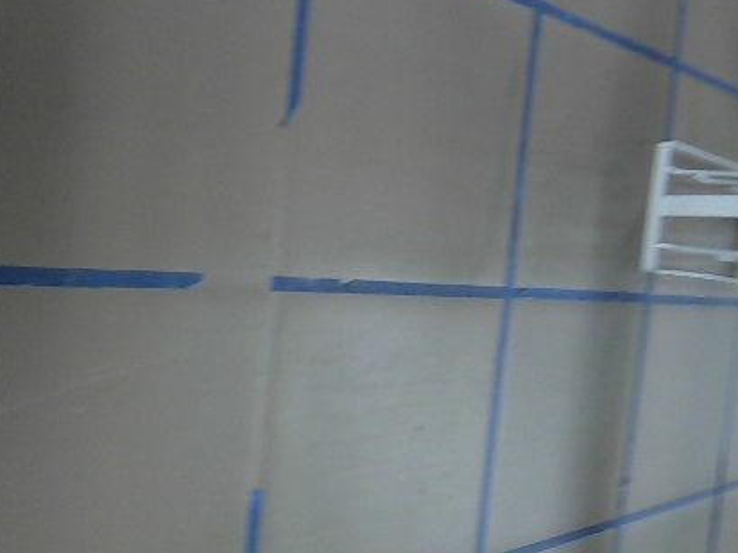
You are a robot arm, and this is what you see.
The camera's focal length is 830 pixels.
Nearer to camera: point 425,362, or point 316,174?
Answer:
point 316,174
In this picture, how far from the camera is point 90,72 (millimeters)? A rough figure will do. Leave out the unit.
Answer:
463
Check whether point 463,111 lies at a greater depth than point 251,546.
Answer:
Yes.
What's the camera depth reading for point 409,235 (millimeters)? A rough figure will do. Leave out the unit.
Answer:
631
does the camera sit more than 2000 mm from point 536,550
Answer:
No.
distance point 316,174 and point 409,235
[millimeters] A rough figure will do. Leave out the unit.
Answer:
99
